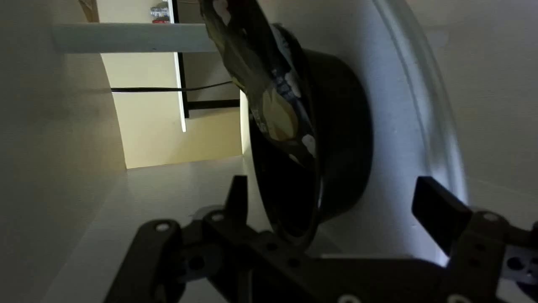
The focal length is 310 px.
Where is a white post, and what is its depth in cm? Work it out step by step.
Location: (81, 37)
Endpoints: (134, 23), (134, 51)
Span in the image = 51 - 23 = 28 px
Physical span ≈ 3.0 cm
Distance from the camera = focal length * physical span / span in the image = 310 * 3.0 / 28 = 33.2 cm
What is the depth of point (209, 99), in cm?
260.9
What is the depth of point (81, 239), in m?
0.334
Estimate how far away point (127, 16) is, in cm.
253.4
